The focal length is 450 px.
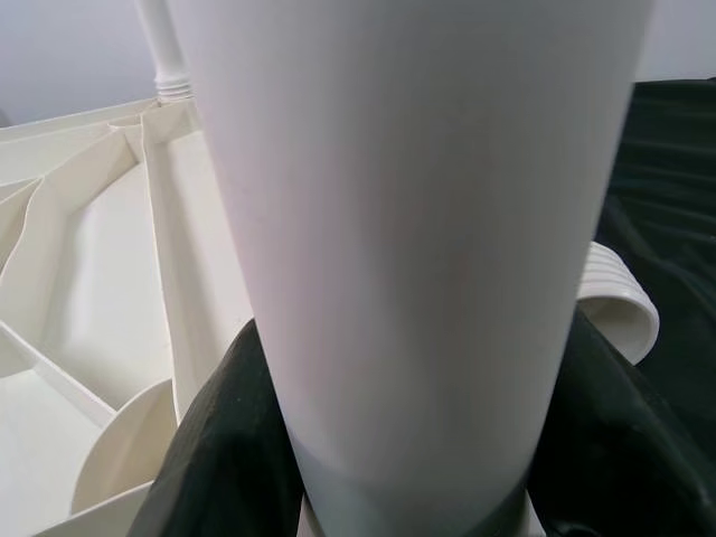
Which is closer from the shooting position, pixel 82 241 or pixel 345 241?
pixel 345 241

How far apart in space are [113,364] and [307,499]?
138mm

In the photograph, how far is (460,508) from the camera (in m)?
0.057

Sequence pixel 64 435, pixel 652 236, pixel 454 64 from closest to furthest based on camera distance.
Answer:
pixel 454 64 → pixel 64 435 → pixel 652 236

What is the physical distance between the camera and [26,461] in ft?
0.448

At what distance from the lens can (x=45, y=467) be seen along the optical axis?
134 millimetres

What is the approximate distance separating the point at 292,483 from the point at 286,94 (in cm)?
5.0

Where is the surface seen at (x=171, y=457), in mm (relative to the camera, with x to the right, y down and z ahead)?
(-24, 25, 58)

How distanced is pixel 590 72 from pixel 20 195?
31.4cm

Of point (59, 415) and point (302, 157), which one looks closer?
point (302, 157)

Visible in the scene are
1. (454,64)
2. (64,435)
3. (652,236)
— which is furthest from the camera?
(652,236)

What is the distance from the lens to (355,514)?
0.060m

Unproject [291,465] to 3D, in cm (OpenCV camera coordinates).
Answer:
(-0.9, 2.8, 6.1)

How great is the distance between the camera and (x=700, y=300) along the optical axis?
19.4 cm

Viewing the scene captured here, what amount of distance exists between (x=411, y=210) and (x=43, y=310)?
21.4 cm

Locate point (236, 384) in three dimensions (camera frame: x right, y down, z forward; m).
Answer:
(-0.017, 0.017, 0.061)

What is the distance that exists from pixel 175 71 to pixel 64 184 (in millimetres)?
136

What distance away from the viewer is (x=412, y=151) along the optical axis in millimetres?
47

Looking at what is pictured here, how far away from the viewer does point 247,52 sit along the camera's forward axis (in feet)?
0.148

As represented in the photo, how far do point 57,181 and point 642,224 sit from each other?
0.346 metres

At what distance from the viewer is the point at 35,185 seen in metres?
0.281

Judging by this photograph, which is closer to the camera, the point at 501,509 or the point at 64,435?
the point at 501,509

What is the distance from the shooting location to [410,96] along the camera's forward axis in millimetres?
45
